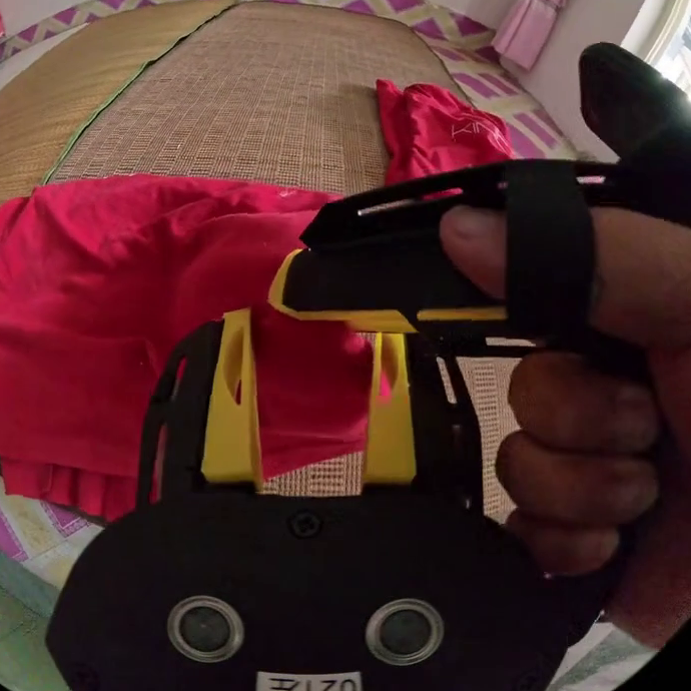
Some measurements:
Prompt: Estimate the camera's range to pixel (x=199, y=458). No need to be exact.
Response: 0.07m

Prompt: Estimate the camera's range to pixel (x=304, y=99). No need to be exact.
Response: 0.39m

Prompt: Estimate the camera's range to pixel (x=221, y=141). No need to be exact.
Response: 0.32m

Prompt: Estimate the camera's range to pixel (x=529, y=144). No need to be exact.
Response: 0.57m

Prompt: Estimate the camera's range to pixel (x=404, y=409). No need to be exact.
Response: 0.08m

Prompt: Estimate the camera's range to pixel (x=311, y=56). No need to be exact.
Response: 0.45m

